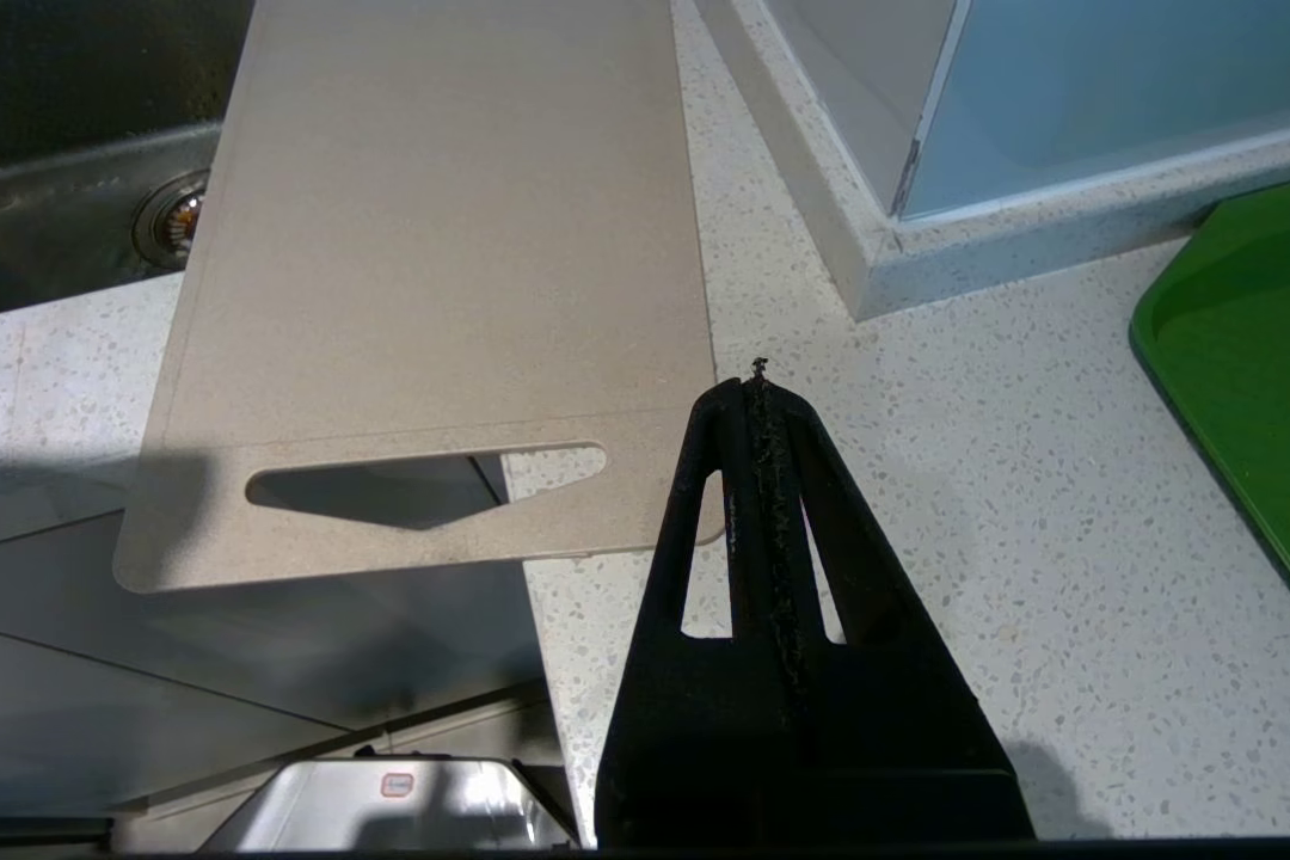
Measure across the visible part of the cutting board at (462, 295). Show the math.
Real size ~ 24.9 cm
Edge pixels: (180, 295), (704, 295)
Apparent size = 704 - 180 = 524 px
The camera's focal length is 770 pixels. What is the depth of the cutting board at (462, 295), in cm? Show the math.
Depth = focal length * real size / apparent size = 770 * 24.9 / 524 = 36.6 cm
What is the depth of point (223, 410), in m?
0.338
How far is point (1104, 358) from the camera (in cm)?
33.8
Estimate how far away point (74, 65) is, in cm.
65.8
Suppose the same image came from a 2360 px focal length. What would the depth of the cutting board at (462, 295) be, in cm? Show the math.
Depth = focal length * real size / apparent size = 2360 * 24.9 / 524 = 112.1 cm
